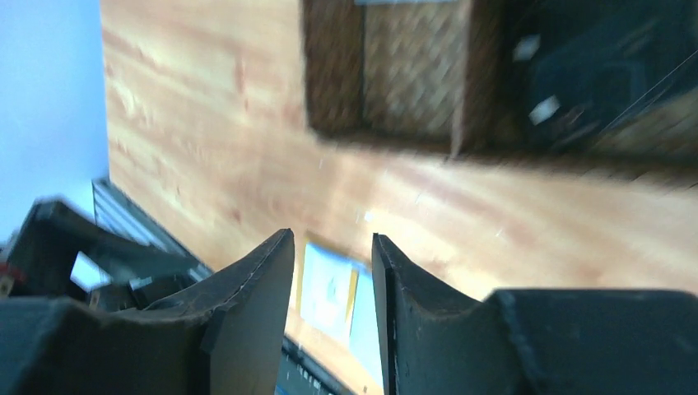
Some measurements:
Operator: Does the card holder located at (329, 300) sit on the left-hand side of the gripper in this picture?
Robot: yes
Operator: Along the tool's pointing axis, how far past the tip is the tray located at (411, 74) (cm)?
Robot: about 16.4 centimeters
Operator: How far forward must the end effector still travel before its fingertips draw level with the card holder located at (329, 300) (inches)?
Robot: about 2.8 inches
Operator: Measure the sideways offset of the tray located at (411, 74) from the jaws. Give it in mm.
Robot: right 56 millimeters
